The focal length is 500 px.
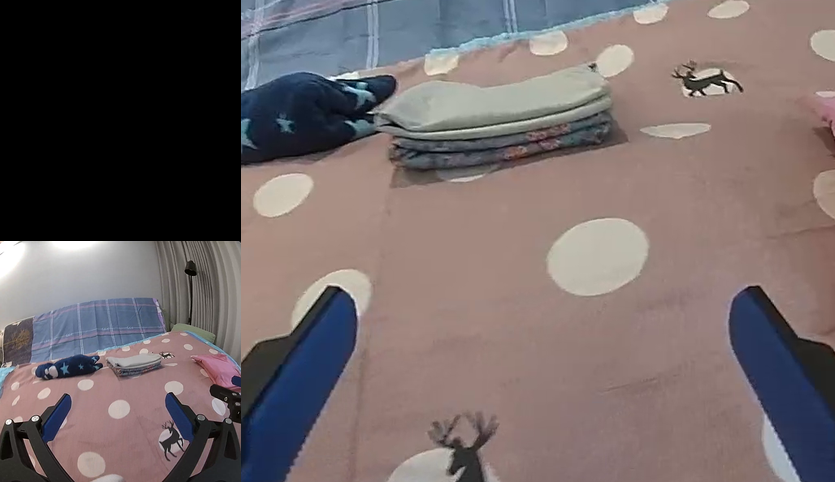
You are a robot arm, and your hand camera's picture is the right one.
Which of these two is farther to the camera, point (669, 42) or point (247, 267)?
point (669, 42)

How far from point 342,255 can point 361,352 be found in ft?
0.333

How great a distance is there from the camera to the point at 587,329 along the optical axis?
301 millimetres

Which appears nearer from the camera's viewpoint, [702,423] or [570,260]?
[702,423]

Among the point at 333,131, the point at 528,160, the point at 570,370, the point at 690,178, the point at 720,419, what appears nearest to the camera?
the point at 720,419

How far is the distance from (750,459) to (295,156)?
54.8 cm

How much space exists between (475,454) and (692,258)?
0.594 ft

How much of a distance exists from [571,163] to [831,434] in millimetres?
369

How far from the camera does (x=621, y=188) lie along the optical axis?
384 millimetres

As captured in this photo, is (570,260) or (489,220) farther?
(489,220)

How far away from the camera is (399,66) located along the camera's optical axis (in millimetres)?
871

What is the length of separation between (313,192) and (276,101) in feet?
0.452

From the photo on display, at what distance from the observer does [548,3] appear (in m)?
0.950

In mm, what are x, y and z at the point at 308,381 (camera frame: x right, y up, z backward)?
(-47, -31, -94)

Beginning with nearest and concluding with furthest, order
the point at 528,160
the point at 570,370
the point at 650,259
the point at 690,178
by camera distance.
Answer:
the point at 570,370 → the point at 650,259 → the point at 690,178 → the point at 528,160

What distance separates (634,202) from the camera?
1.205ft

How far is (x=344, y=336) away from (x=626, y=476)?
18.1cm

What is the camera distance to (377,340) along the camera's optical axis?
1.068 feet

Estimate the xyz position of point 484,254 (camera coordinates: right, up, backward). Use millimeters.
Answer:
(-39, -10, -367)

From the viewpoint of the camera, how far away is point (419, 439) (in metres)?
0.270

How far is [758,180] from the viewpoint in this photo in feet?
1.167

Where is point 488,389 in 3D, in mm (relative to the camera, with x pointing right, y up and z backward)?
(-28, -89, -287)

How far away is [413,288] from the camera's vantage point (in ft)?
1.166
